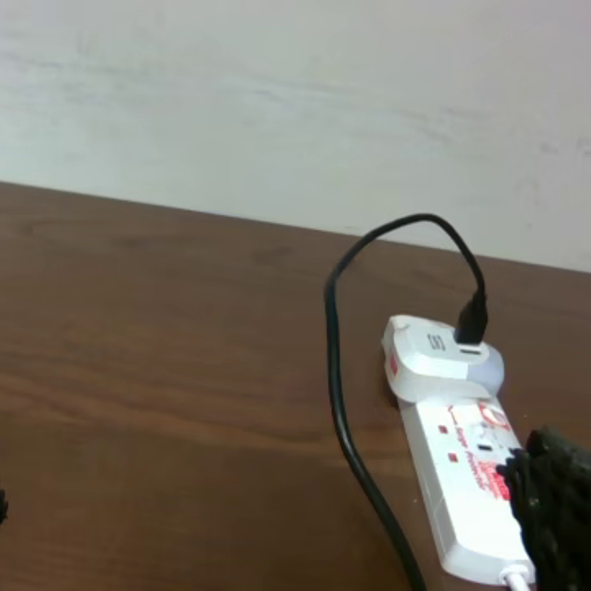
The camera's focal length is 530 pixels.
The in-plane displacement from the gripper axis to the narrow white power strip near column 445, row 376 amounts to 0.132 metres right and 0.119 metres down.
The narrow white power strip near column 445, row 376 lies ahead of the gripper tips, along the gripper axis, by 0.218 metres.
